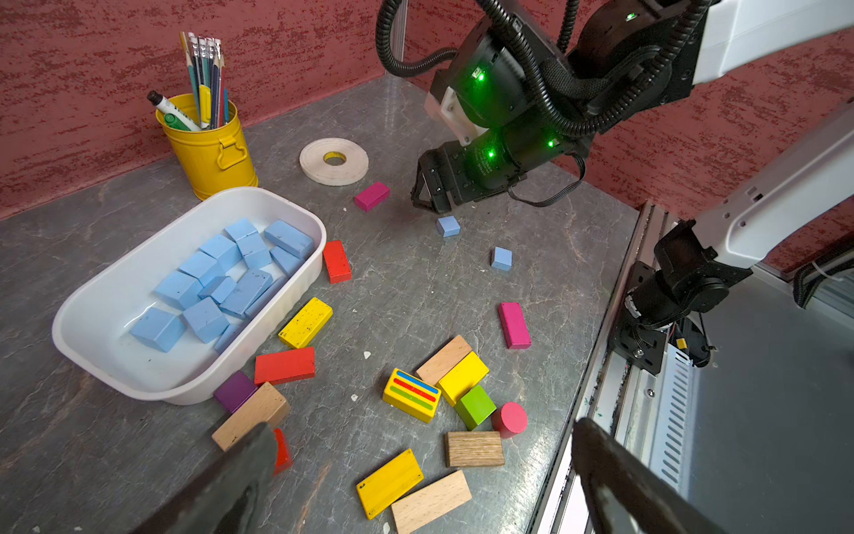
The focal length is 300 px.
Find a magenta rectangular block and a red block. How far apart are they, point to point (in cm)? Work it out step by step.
Magenta rectangular block: at (517, 336), depth ≈ 39.9 cm
Red block: at (289, 366), depth ≈ 33.1 cm
Offset in the image plane ≈ 27.3 cm
Depth offset = 39.9 - 33.1 = 6.8 cm
Distance = √(offset in the image plane² + depth offset²) = √(27.3² + 6.8²) = 28.1 cm
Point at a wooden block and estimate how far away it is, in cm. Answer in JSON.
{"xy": [265, 408], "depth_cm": 29.0}
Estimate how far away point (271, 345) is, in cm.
35.5
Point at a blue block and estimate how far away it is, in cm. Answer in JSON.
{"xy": [158, 330], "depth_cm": 31.3}
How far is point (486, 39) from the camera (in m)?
0.214
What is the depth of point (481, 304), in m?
0.438
